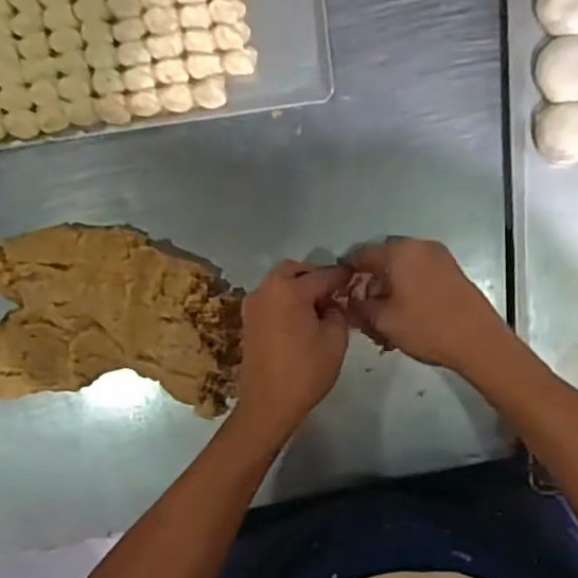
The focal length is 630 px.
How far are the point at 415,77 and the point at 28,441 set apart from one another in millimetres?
531

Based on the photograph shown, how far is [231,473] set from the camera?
42.3 centimetres

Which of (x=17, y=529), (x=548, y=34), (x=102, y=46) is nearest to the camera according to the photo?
(x=548, y=34)

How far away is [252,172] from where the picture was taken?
23.26 inches

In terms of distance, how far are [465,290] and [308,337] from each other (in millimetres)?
117

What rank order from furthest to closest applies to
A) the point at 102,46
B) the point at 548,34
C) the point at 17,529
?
the point at 17,529, the point at 102,46, the point at 548,34

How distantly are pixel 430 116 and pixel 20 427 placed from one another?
1.689ft

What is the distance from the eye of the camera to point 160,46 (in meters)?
0.584

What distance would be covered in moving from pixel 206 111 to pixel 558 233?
13.02 inches

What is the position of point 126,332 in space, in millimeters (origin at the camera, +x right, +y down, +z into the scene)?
(-146, 42, 573)

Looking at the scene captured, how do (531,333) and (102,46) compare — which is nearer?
(531,333)

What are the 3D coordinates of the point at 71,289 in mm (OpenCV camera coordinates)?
(-193, 2, 572)

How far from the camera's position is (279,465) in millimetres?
579

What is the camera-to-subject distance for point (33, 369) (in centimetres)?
60.5

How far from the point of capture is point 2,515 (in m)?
0.663

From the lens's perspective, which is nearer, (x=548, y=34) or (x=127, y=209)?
(x=548, y=34)

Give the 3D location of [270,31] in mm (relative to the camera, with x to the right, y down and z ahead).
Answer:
(-14, -228, 578)

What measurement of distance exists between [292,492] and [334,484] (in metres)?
0.041

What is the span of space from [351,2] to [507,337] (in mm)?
334

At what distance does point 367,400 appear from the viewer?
575mm

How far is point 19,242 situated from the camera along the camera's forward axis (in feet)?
1.946

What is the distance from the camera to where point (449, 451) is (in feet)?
1.860
